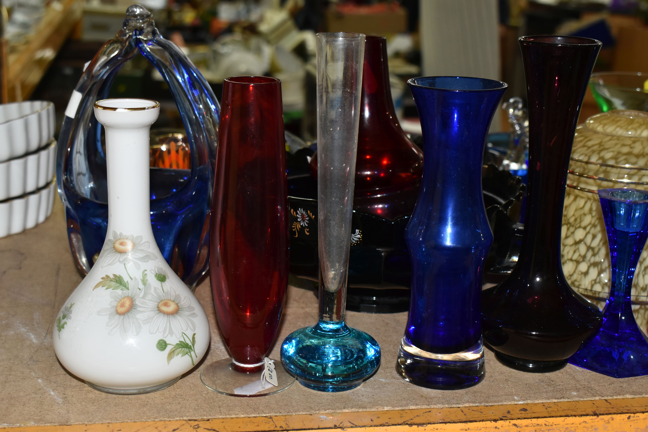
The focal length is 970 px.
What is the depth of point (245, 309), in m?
0.605
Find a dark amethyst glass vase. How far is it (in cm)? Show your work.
Pixel: (538, 279)
Opposite edges: (530, 370), (559, 38)
Span in the image = sqrt((559 - 530)**2 + (370 - 38)**2) = 333 px
True span ~ 21.3 cm
Distance = focal length * true span / span in the image = 970 * 21.3 / 333 = 62.0 cm
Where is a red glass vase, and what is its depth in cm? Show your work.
Pixel: (249, 226)
Opposite edges: (246, 395), (254, 76)
Span in the image = sqrt((254 - 246)**2 + (395 - 76)**2) = 319 px
True span ~ 19.4 cm
Distance = focal length * true span / span in the image = 970 * 19.4 / 319 = 59.0 cm
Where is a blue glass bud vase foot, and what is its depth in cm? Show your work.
Pixel: (330, 356)
Opposite edges: (281, 353), (379, 359)
Span in the image = sqrt((379 - 281)**2 + (359 - 353)**2) = 98 px
True span ~ 6.3 cm
Distance = focal length * true span / span in the image = 970 * 6.3 / 98 = 62.4 cm
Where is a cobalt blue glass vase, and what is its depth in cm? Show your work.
Pixel: (448, 234)
Opposite edges: (440, 387), (458, 79)
Span in the image = sqrt((458 - 440)**2 + (387 - 79)**2) = 309 px
True span ~ 18.9 cm
Distance = focal length * true span / span in the image = 970 * 18.9 / 309 = 59.3 cm
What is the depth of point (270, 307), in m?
0.609
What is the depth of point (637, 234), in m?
0.612
